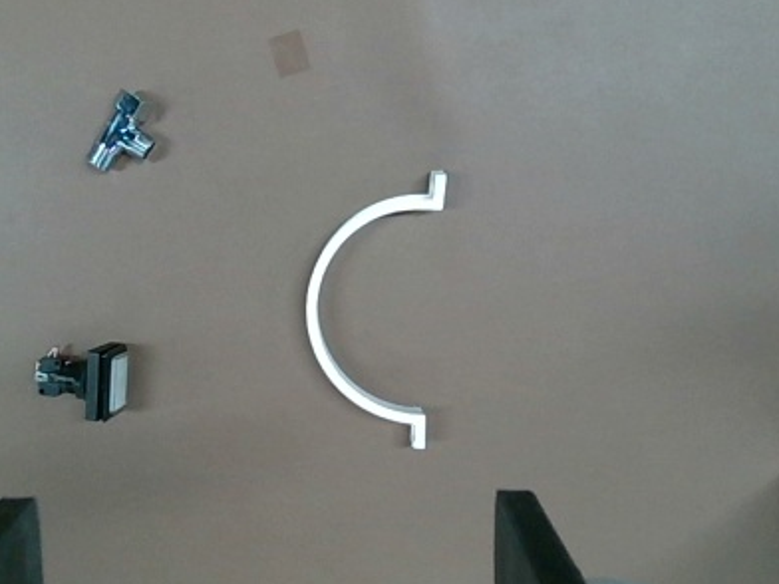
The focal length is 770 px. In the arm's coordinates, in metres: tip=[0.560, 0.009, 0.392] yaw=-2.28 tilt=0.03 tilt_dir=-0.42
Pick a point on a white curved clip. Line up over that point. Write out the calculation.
White curved clip: pixel (414, 201)
Where the gripper would land: (311, 274)
Offset right in the image ≈ 0.073 m
Offset up in the image ≈ 0.050 m
Image right, in the arm's axes = (cos(yaw), sin(yaw)) = (cos(-2.28), sin(-2.28)) = (-0.651, -0.759)
Image up, in the arm's axes = (-sin(yaw), cos(yaw)) = (0.759, -0.651)
Move = offset right × image right + offset up × image up = 0.073 × (-0.651, -0.759) + 0.050 × (0.759, -0.651) = (-0.010, -0.088) m
New position = tip + move = (0.560, 0.009) + (-0.010, -0.088) = (0.550, -0.079) m
Distance to move = √((-0.010)² + (-0.088)²) = 0.089 m
Lined up to begin with (within 0.02 m)? 0.089 ≥ 0.02, so no
